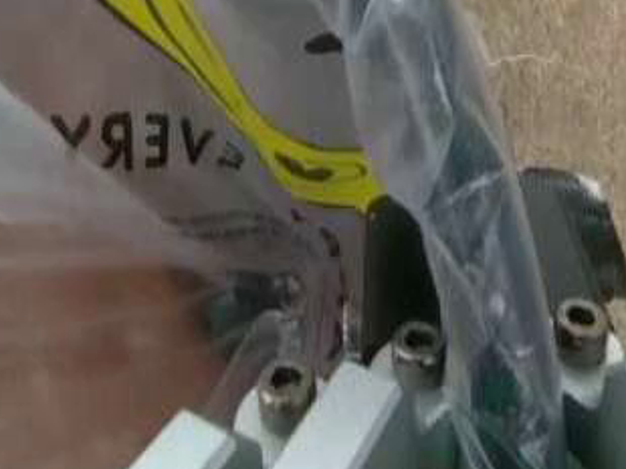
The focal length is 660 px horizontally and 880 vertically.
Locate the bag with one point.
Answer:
(144, 17)

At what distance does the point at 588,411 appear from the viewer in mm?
88

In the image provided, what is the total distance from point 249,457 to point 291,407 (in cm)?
1.0

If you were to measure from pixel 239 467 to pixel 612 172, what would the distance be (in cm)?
35.8

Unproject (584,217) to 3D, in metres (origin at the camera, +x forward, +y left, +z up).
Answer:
(0.114, -0.049, 0.002)

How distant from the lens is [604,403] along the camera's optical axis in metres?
0.09

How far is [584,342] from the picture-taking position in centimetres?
9.0

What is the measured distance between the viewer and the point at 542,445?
88mm

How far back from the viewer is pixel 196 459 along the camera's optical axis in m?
0.08

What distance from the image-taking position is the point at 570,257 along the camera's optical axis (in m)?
0.10

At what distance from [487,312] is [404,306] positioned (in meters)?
0.02

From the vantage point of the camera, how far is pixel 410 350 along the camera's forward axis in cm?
9.5

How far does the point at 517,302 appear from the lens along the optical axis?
0.291 ft

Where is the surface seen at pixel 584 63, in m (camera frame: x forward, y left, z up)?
(0.404, -0.176, 0.082)
